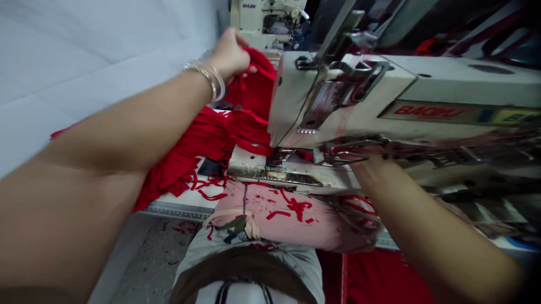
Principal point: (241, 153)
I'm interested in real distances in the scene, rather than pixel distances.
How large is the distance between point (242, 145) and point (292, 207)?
220 millimetres

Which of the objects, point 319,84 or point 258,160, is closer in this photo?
point 319,84

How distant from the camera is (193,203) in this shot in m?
0.31

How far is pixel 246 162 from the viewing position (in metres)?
0.28

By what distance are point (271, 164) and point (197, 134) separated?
0.792 ft

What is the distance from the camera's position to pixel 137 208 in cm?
29.8

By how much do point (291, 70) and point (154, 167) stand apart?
344 mm

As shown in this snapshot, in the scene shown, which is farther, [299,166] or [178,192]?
[178,192]

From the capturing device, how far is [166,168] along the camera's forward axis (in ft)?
1.02

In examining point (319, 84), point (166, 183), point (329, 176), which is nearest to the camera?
point (319, 84)

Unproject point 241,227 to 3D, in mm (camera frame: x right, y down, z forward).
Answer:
(0, 208, 278)

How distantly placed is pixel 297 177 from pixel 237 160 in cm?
13.1

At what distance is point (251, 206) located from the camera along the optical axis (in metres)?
0.30

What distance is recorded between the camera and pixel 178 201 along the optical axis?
1.036ft

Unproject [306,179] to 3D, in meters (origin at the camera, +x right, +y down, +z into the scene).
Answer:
(0.127, 0.068, 0.259)

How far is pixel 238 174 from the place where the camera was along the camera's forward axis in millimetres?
263

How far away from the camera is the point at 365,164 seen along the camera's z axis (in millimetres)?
208

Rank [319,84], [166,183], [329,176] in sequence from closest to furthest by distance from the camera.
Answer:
[319,84] < [329,176] < [166,183]

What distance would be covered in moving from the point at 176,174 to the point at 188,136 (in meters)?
0.15

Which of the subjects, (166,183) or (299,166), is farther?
(166,183)

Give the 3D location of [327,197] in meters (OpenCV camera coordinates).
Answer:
(0.211, 0.143, 0.323)

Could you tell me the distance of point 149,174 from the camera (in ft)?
1.00

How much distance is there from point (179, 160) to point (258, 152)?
0.650 feet
